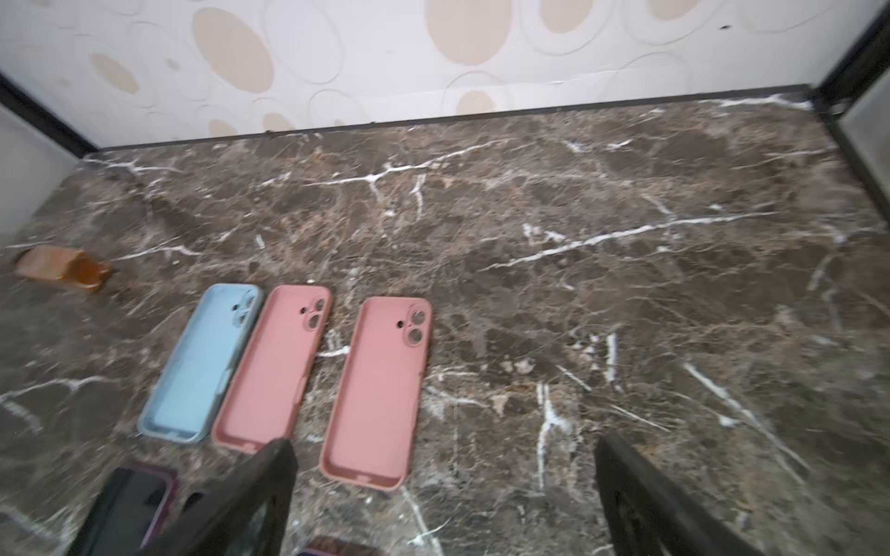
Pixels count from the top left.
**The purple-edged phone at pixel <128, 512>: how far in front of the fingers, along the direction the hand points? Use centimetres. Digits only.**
9.4

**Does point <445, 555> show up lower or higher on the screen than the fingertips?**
lower

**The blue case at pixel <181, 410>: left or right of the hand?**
left

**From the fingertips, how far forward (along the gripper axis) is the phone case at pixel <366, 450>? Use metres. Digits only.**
0.109

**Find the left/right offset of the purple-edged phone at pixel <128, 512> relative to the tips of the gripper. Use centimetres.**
27.0 left

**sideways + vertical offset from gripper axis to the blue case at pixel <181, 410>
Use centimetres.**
25.6 left and 16.0 down

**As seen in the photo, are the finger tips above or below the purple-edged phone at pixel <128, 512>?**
above

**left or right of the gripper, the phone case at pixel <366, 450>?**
left

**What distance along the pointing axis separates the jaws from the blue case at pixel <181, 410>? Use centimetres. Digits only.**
15.7

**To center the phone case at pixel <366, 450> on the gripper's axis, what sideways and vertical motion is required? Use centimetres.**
6.3 left and 15.2 down

